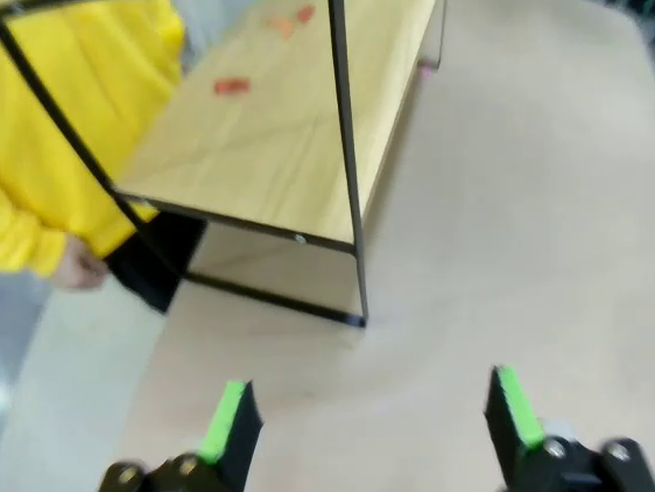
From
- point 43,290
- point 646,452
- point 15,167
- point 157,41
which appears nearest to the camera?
point 646,452

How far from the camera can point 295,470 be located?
0.336 m

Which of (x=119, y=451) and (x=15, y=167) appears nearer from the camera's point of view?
(x=119, y=451)

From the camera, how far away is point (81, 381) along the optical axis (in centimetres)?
128.3

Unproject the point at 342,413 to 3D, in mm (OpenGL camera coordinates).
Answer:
(12, -150, -359)

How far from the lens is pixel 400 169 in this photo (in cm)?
48.3

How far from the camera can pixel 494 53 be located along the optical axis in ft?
1.909

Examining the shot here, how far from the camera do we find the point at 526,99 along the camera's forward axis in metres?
0.528

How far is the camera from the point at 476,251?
1.390 ft

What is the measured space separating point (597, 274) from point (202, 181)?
40.6 cm

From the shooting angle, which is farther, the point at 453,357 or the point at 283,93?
the point at 453,357

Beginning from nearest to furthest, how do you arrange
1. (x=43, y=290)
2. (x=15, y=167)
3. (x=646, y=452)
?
(x=646, y=452) → (x=15, y=167) → (x=43, y=290)

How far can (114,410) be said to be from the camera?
1224 millimetres

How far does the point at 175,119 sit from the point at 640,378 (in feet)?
1.675

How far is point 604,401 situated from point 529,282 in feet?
0.482

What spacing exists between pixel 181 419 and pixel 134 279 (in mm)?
447

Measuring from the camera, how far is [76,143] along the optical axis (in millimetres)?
259

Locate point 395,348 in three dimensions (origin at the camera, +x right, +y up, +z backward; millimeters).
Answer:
(64, -96, -383)

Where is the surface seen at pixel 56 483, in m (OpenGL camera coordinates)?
(-0.977, -0.815, -1.104)

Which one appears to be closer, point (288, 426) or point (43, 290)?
point (288, 426)

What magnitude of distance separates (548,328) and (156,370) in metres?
0.399

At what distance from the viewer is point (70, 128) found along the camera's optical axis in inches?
9.84

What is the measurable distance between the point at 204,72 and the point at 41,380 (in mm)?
1517
